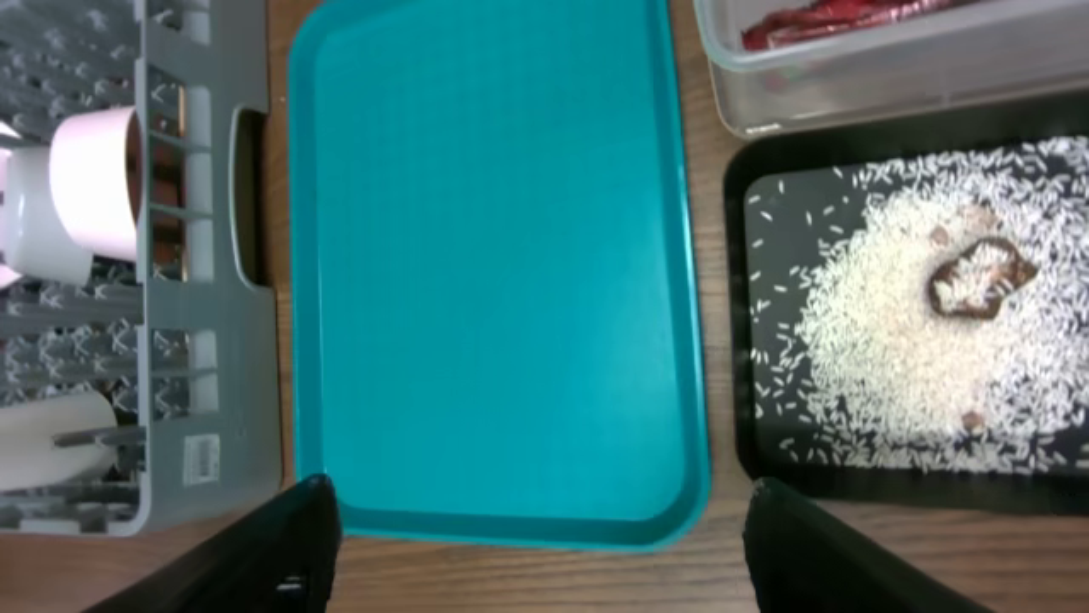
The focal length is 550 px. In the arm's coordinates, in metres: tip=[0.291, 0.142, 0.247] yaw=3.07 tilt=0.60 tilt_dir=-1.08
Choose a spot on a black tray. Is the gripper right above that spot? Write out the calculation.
Black tray: pixel (1004, 125)
Spot straight below the gripper: (683, 390)
Gap right in the image: about 0.161 m
Gap up in the image: about 0.141 m
Image right, in the arm's axes = (cos(yaw), sin(yaw)) = (cos(3.07), sin(3.07)) = (-0.997, 0.072)
Image up, in the arm's axes = (-sin(yaw), cos(yaw)) = (-0.072, -0.997)
Move = gap right * image right + gap up * image up = 0.161 * (-0.997, 0.072) + 0.141 * (-0.072, -0.997) = (-0.171, -0.129) m
Goal = tip + move = (0.291, 0.142) + (-0.171, -0.129) = (0.120, 0.013) m
Distance to move = sqrt((-0.171)^2 + (-0.129)^2) = 0.214 m
Lined up (within 0.02 m)? 0.214 >= 0.02, so no
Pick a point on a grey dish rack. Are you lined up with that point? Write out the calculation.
Grey dish rack: pixel (176, 317)
Spot straight below the gripper: (683, 390)
Gap right in the image: about -0.332 m
Gap up in the image: about 0.042 m
Image right, in the arm's axes = (cos(yaw), sin(yaw)) = (cos(3.07), sin(3.07)) = (-0.997, 0.072)
Image up, in the arm's axes = (-sin(yaw), cos(yaw)) = (-0.072, -0.997)
Move = gap right * image right + gap up * image up = -0.332 * (-0.997, 0.072) + 0.042 * (-0.072, -0.997) = (0.328, -0.066) m
Goal = tip + move = (0.291, 0.142) + (0.328, -0.066) = (0.619, 0.076) m
Distance to move = sqrt(0.328^2 + (-0.066)^2) = 0.335 m
Lined up (within 0.02 m)? 0.335 >= 0.02, so no
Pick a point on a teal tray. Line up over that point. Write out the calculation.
Teal tray: pixel (501, 426)
Spot straight below the gripper: (683, 390)
Gap right in the image: about -0.120 m
Gap up in the image: about -0.029 m
Image right, in the arm's axes = (cos(yaw), sin(yaw)) = (cos(3.07), sin(3.07)) = (-0.997, 0.072)
Image up, in the arm's axes = (-sin(yaw), cos(yaw)) = (-0.072, -0.997)
Move = gap right * image right + gap up * image up = -0.120 * (-0.997, 0.072) + (-0.029) * (-0.072, -0.997) = (0.122, 0.020) m
Goal = tip + move = (0.291, 0.142) + (0.122, 0.020) = (0.413, 0.162) m
Distance to move = sqrt(0.122^2 + 0.020^2) = 0.124 m
Lined up before moving (within 0.02 m)? 0.124 >= 0.02, so no
